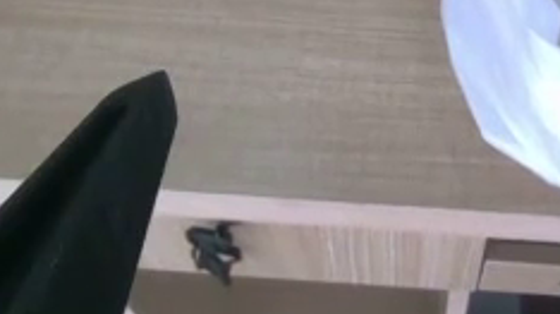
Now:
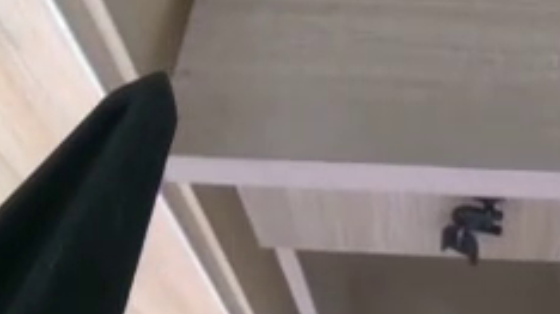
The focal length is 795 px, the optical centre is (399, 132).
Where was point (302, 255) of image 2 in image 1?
hidden
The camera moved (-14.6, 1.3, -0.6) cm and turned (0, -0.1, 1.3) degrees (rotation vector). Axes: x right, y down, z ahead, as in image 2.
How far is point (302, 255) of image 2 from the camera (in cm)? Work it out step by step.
Match in image 1: hidden, so can't triangulate
Estimated depth ≈ 61.7 cm
